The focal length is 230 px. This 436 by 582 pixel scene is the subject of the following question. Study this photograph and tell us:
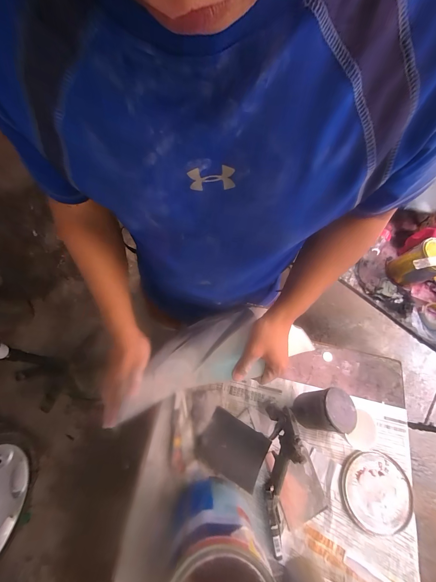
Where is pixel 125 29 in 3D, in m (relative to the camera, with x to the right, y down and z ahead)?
(-0.059, -0.166, 0.148)

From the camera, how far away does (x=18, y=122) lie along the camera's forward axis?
20.4 centimetres

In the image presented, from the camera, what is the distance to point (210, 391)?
563 mm

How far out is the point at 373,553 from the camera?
479mm

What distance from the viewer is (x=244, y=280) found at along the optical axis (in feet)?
1.15

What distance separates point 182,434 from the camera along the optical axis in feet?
1.73

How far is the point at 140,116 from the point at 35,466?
151.0 cm

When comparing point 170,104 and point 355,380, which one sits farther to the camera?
point 355,380

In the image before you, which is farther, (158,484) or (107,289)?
(158,484)

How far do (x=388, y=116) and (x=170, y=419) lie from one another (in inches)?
24.39

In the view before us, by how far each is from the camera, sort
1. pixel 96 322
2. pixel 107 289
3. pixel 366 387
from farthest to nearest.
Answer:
pixel 96 322 → pixel 366 387 → pixel 107 289

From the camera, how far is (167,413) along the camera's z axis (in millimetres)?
556

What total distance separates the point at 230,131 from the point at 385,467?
2.399ft

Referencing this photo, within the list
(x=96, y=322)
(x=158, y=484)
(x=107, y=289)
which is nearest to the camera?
(x=107, y=289)

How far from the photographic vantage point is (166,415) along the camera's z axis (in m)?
0.55

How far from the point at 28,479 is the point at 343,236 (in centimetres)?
155.6

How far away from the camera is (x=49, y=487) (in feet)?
3.48

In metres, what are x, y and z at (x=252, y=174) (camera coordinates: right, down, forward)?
(0.030, -0.103, 0.205)

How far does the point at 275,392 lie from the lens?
0.58 metres

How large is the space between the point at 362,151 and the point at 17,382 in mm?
1570

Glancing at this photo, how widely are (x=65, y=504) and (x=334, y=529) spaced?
119.2cm

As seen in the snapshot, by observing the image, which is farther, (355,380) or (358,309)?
(358,309)

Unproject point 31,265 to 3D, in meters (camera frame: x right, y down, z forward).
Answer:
(-1.155, -0.159, 1.439)
